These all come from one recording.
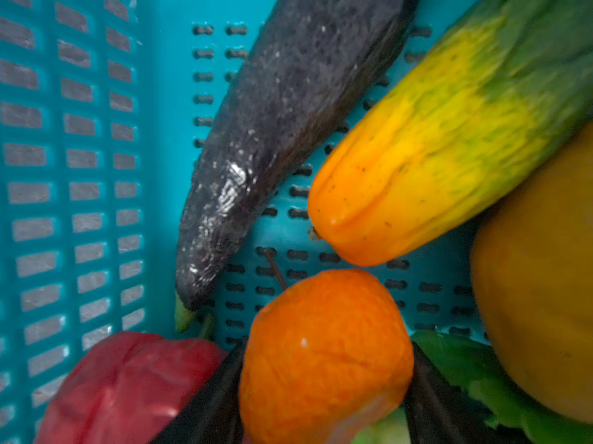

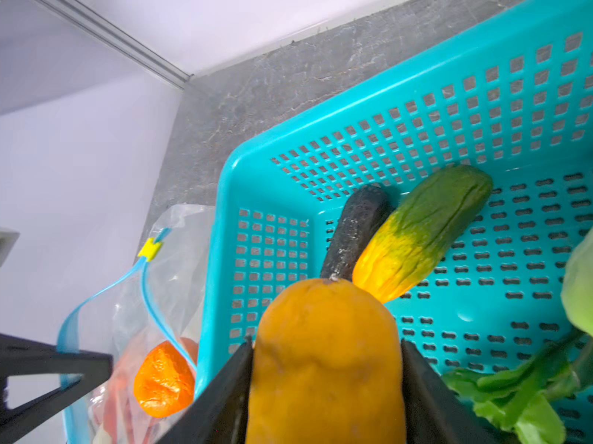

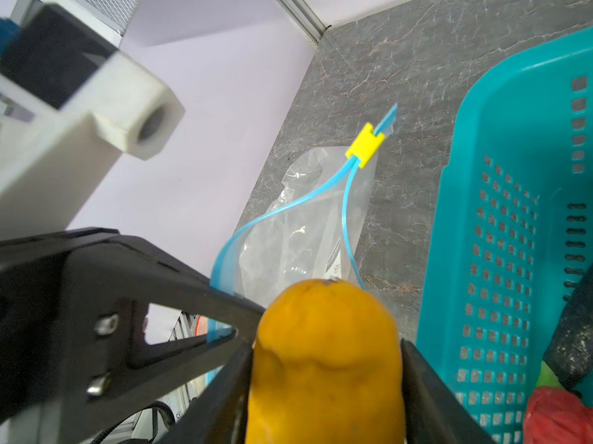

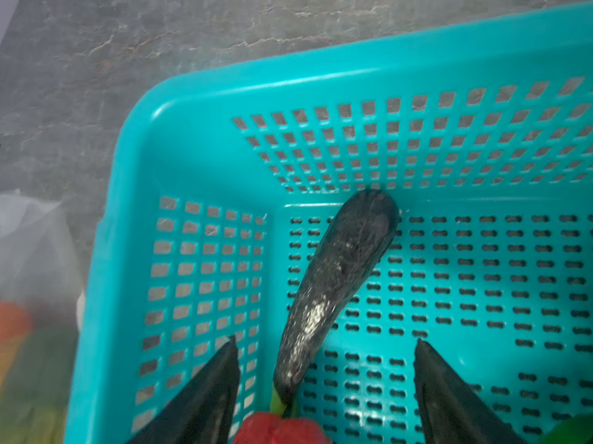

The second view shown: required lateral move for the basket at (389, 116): right
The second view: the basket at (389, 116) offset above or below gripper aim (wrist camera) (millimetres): up 68
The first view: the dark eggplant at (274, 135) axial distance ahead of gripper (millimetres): 18
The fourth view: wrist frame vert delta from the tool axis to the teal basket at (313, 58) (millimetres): up 94
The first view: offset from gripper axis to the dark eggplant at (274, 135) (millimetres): left 15, up 73
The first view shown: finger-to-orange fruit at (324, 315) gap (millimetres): 35
